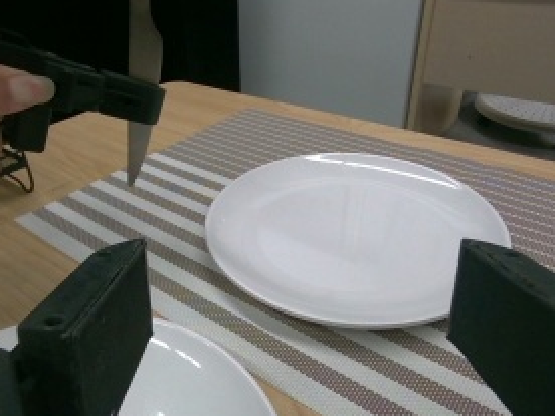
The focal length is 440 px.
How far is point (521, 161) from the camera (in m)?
0.398
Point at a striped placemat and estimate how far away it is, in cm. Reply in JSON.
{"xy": [391, 382], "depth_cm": 21.6}
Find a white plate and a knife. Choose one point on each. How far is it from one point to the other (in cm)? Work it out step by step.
White plate: pixel (338, 228), depth ~ 31.9 cm
Knife: pixel (145, 39), depth ~ 25.9 cm
Gap across the image ~ 16.7 cm
Depth gap = 31.9 - 25.9 = 6.0 cm
Total distance = sqrt(gap across the image**2 + depth gap**2) = sqrt(16.7**2 + 6.0**2) = 17.7 cm
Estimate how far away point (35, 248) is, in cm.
32.0
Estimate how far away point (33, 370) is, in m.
0.065
